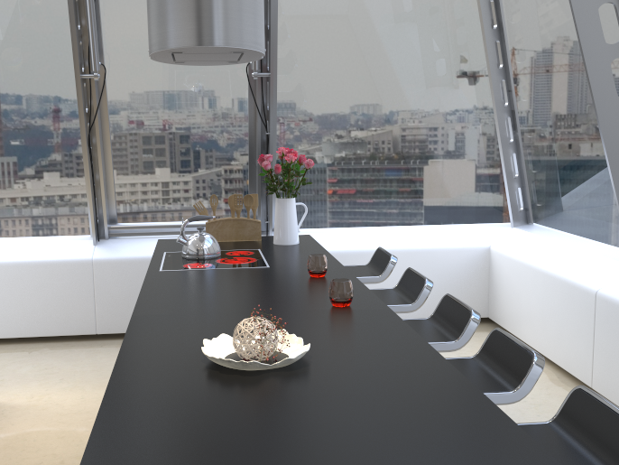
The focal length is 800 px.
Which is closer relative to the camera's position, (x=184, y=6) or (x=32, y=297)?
(x=184, y=6)

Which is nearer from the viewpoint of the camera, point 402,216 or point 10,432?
point 10,432

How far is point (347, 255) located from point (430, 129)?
4.04ft

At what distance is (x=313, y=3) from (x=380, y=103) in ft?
3.05

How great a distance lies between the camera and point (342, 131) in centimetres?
633

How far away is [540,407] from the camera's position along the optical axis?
447cm

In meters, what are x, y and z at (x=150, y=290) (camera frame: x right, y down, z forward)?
(-0.71, 0.26, 3.56)

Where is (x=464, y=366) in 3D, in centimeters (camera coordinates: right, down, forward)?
(53, 46, 276)

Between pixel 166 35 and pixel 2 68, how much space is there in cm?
253

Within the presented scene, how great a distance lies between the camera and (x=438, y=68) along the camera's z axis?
6.23 m

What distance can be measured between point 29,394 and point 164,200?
2.07 m

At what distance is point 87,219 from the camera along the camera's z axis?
6.33 metres

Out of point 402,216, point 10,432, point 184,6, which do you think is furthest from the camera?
point 402,216

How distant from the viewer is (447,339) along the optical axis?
10.2 ft

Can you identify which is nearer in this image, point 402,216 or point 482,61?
point 482,61

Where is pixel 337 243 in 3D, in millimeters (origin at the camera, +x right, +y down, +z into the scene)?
(215, 86, 6266)

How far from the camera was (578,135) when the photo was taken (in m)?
5.43

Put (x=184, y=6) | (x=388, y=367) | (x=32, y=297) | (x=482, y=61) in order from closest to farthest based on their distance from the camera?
(x=388, y=367)
(x=184, y=6)
(x=32, y=297)
(x=482, y=61)

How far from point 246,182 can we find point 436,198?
5.19 ft

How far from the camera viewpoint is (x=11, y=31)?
5.70 m

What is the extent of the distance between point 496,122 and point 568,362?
6.95ft

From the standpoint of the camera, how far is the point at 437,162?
654 cm

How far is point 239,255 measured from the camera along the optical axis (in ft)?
14.9
